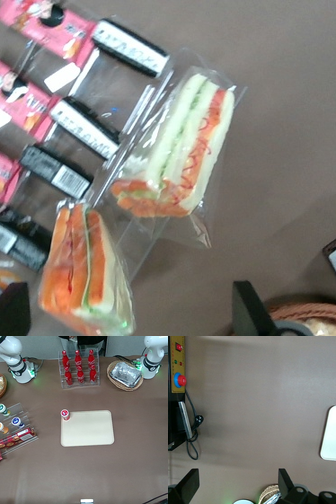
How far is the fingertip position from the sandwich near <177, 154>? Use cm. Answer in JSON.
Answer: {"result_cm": 12.4}
